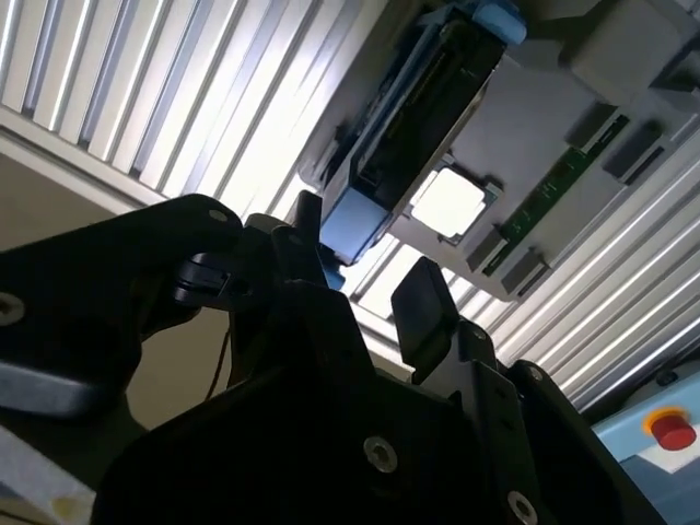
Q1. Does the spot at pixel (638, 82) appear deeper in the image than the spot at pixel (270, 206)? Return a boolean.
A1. false

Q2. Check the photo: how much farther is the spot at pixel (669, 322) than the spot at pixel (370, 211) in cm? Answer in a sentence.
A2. The distance from the camera to the spot at pixel (669, 322) exceeds that to the spot at pixel (370, 211) by 20.9 centimetres.

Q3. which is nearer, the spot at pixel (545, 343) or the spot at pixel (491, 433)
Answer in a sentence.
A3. In this photo, of the spot at pixel (545, 343) and the spot at pixel (491, 433), the one closer to the camera is the spot at pixel (491, 433).

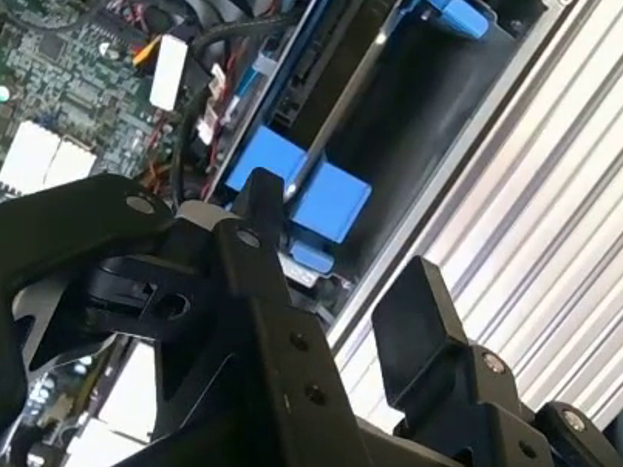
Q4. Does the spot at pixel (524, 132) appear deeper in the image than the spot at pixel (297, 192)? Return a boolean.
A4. true

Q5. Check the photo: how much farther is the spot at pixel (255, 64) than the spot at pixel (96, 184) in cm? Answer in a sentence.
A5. The distance from the camera to the spot at pixel (255, 64) exceeds that to the spot at pixel (96, 184) by 17.1 centimetres.

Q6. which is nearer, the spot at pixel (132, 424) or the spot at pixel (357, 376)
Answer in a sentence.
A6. In this photo, of the spot at pixel (132, 424) and the spot at pixel (357, 376), the one closer to the camera is the spot at pixel (132, 424).

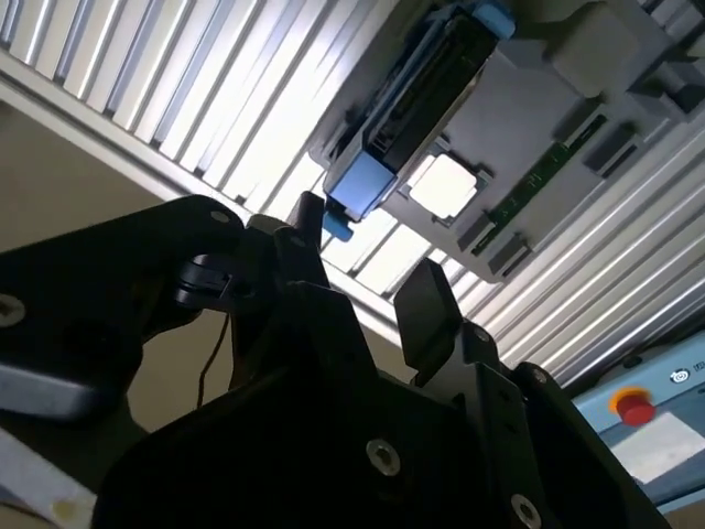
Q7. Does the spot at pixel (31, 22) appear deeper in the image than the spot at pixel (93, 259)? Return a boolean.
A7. true

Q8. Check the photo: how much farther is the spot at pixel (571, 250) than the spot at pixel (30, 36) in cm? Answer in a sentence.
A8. The distance from the camera to the spot at pixel (571, 250) exceeds that to the spot at pixel (30, 36) by 6.7 centimetres.

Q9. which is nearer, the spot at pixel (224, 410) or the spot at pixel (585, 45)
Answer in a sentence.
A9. In this photo, of the spot at pixel (224, 410) and the spot at pixel (585, 45), the one closer to the camera is the spot at pixel (224, 410).

